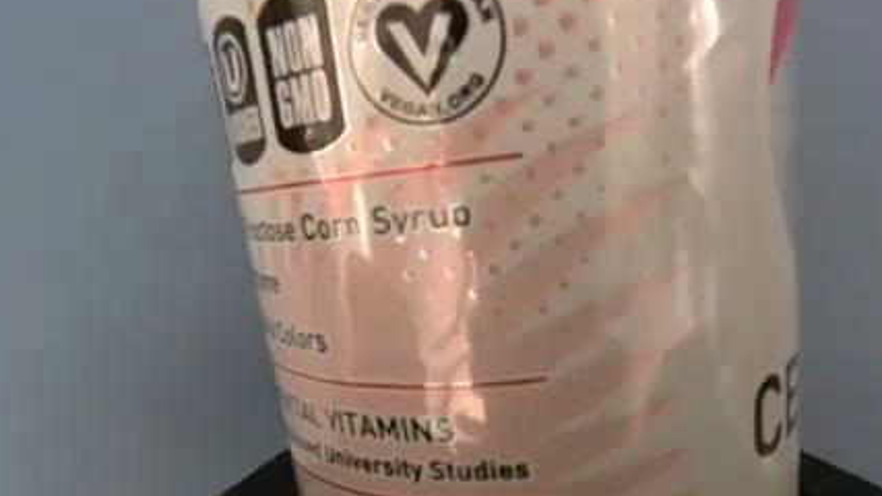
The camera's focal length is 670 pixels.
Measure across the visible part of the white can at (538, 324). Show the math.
Real size ≈ 5.7 cm
Edges: (267, 324), (794, 324)
Size in pixels = 794 - 267 = 527 px
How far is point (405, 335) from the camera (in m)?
0.065
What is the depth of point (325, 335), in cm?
6.7
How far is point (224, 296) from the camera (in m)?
0.113
